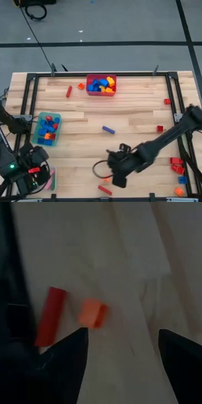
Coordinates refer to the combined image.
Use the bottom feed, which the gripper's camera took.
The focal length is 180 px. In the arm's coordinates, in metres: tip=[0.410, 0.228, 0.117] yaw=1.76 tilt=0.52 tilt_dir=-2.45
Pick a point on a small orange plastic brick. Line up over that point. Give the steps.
Small orange plastic brick: at (92, 312)
Where the gripper would land: (142, 328)
Gap right in the picture ≈ -0.052 m
Gap up in the picture ≈ 0.018 m
Picture right, in the arm's axes = (cos(yaw), sin(yaw)) = (cos(1.76), sin(1.76)) = (-0.188, 0.982)
Picture up, in the arm's axes = (-sin(yaw), cos(yaw)) = (-0.982, -0.188)
Move = gap right * picture right + gap up * picture up = -0.052 * (-0.188, 0.982) + 0.018 * (-0.982, -0.188) = (-0.008, -0.054) m
Goal = tip + move = (0.410, 0.228) + (-0.008, -0.054) = (0.402, 0.174) m
Length of the move = sqrt((-0.008)^2 + (-0.054)^2) = 0.055 m
Lined up before moving (within 0.02 m)? 0.055 >= 0.02, so no
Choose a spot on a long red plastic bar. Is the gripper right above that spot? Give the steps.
Long red plastic bar: at (50, 316)
Where the gripper would land: (142, 328)
Gap right in the picture ≈ -0.109 m
Gap up in the picture ≈ 0.014 m
Picture right, in the arm's axes = (cos(yaw), sin(yaw)) = (cos(1.76), sin(1.76)) = (-0.188, 0.982)
Picture up, in the arm's axes = (-sin(yaw), cos(yaw)) = (-0.982, -0.188)
Move = gap right * picture right + gap up * picture up = -0.109 * (-0.188, 0.982) + 0.014 * (-0.982, -0.188) = (0.007, -0.110) m
Goal = tip + move = (0.410, 0.228) + (0.007, -0.110) = (0.417, 0.118) m
Length of the move = sqrt(0.007^2 + (-0.110)^2) = 0.110 m
Lined up (within 0.02 m)? 0.110 >= 0.02, so no
